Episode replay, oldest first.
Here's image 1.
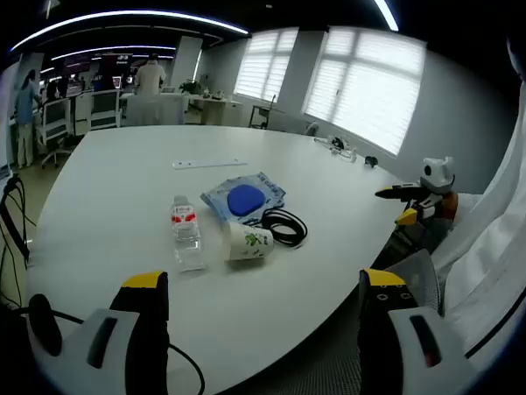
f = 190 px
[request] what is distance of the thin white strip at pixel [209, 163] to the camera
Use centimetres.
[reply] Its depth is about 63.8 cm.
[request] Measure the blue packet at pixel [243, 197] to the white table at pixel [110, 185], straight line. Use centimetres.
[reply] I'd say 38.1 cm.
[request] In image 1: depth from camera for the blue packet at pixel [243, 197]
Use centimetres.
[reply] I'd estimate 46.1 cm.
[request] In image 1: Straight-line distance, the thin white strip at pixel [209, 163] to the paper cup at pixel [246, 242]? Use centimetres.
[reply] Estimated: 41.7 cm.
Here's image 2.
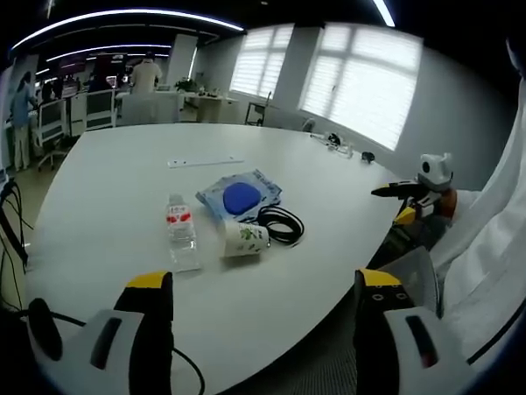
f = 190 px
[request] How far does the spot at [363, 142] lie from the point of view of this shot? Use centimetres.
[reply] I'd estimate 218.3 cm.
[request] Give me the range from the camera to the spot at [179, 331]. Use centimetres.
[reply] The spot at [179, 331] sits about 18.7 cm away.
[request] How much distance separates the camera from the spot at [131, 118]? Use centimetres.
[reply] Depth: 91.3 cm.
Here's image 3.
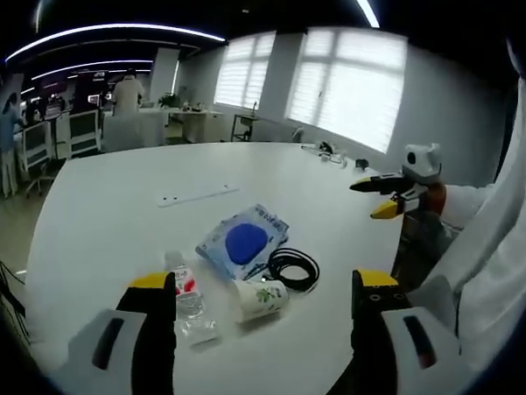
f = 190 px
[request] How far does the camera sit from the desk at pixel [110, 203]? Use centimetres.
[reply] 41.3 cm from the camera.
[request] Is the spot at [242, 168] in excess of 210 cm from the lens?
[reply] nope
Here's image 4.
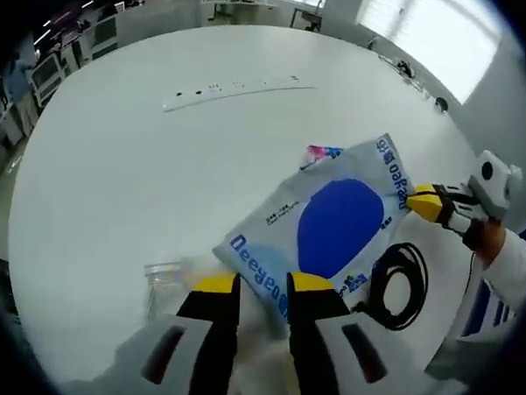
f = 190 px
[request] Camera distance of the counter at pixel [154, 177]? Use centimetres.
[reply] Looks like 17.9 cm.
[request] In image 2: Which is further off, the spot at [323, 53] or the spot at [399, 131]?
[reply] The spot at [323, 53] is more distant.
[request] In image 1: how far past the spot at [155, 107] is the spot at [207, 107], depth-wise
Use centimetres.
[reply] About 271.9 cm further away.
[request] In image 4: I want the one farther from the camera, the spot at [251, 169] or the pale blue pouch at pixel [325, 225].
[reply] My answer is the spot at [251, 169].
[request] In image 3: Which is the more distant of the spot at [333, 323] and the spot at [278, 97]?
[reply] The spot at [278, 97] is further.
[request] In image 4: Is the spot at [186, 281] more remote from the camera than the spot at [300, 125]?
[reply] nope
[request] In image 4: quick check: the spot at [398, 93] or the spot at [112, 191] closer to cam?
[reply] The spot at [112, 191] is closest.
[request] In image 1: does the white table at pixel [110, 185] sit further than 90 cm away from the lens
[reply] nope
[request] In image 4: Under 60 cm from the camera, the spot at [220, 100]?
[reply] yep
